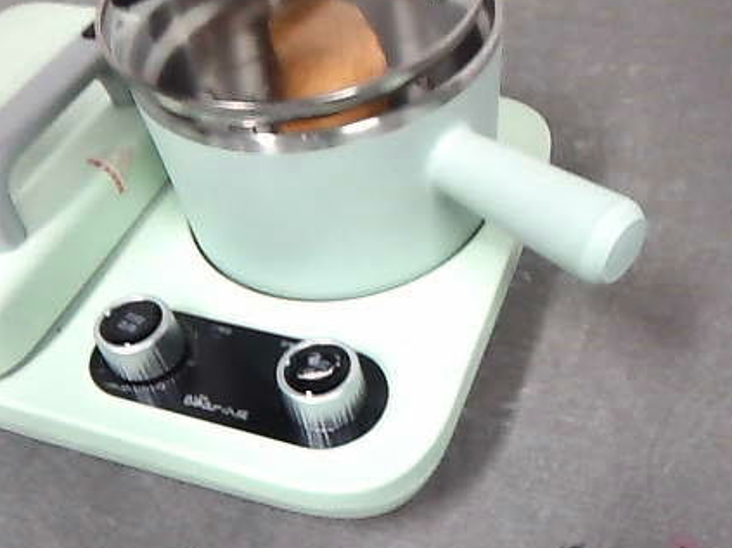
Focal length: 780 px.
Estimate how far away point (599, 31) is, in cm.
55.1
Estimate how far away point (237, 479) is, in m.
0.307
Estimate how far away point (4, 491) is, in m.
0.375
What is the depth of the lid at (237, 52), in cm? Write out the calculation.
True span: about 14.0 cm
Edge pixels: (106, 52), (449, 52)
Span in pixels = 449 - 106 = 343 px
Distance = focal length * true span / span in pixels = 780 * 14.0 / 343 = 31.8 cm
